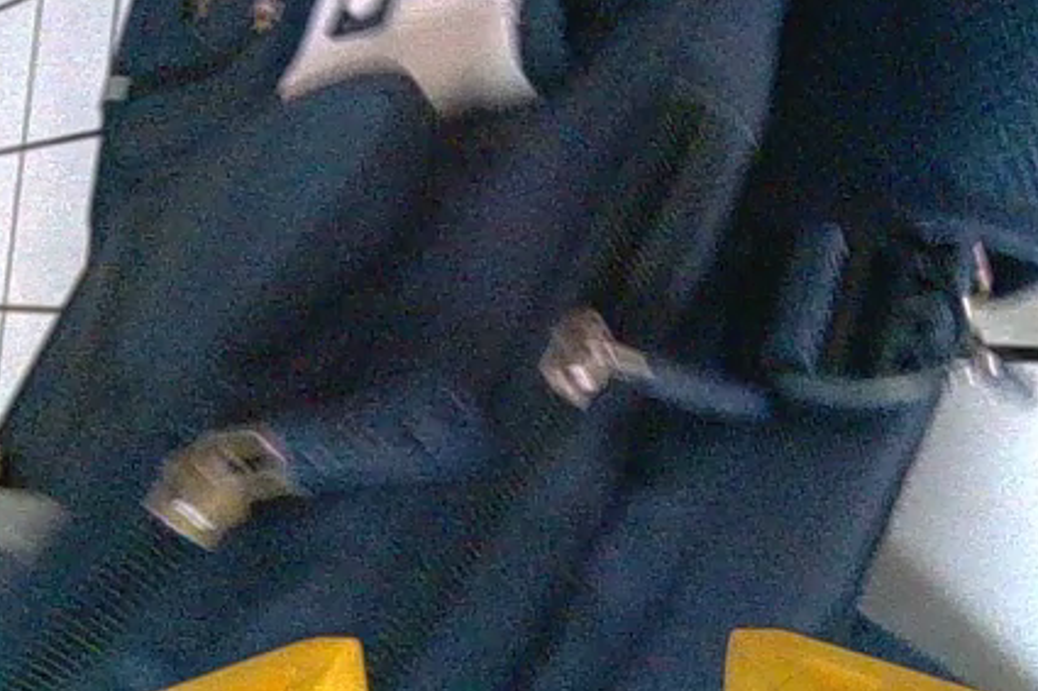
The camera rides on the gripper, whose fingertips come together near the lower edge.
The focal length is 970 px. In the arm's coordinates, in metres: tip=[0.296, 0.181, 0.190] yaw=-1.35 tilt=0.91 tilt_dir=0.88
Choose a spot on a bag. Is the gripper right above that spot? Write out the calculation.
Bag: pixel (516, 74)
Where the gripper would land: (1005, 588)
Offset right in the picture ≈ -0.053 m
Offset up in the picture ≈ 0.106 m
Picture right, in the arm's axes = (cos(yaw), sin(yaw)) = (cos(-1.35), sin(-1.35)) = (0.219, -0.976)
Picture up, in the arm's axes = (-sin(yaw), cos(yaw)) = (0.976, 0.219)
Move = offset right * picture right + offset up * picture up = -0.053 * (0.219, -0.976) + 0.106 * (0.976, 0.219) = (0.092, 0.075) m
New position = tip + move = (0.296, 0.181) + (0.092, 0.075) = (0.388, 0.256) m
Length of the move = sqrt(0.092^2 + 0.075^2) = 0.119 m
Lined up (within 0.02 m)? 0.119 >= 0.02, so no
